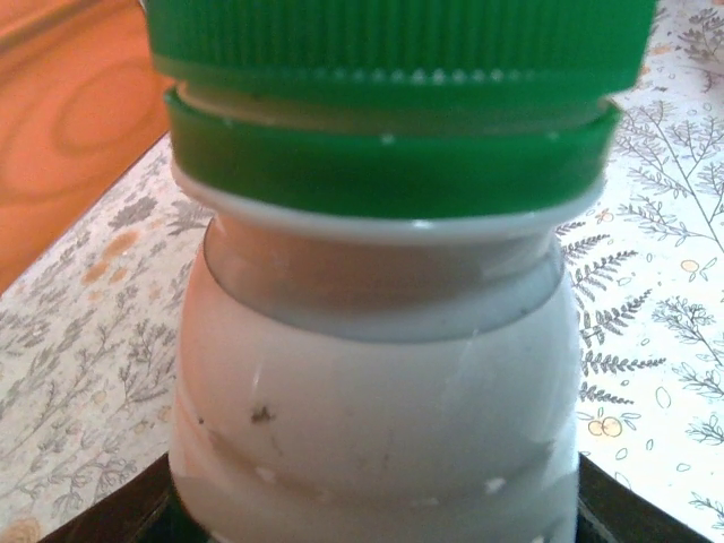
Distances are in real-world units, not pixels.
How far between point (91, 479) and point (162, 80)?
64.5cm

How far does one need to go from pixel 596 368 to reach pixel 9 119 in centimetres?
65.7

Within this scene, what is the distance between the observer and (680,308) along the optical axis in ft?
0.720

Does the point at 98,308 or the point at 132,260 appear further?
the point at 132,260

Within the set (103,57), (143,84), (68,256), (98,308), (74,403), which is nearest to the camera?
(74,403)

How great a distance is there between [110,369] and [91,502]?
102mm

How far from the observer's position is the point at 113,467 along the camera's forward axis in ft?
0.861

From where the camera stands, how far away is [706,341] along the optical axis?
205 millimetres

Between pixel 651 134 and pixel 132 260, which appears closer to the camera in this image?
pixel 651 134

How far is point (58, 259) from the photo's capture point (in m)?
0.484

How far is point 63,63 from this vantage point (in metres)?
0.573

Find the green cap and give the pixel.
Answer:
(396, 46)

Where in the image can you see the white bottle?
[373,430]

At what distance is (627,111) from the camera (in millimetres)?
343

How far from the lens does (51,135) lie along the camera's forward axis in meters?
0.562

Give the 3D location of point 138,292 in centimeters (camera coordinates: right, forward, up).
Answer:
(-19.7, 38.7, -1.9)

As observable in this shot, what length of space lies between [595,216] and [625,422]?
13.8 centimetres

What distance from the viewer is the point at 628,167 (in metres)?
0.300

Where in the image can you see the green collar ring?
(385, 170)

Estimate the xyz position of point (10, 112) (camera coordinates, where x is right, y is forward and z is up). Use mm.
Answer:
(-420, 521, 188)
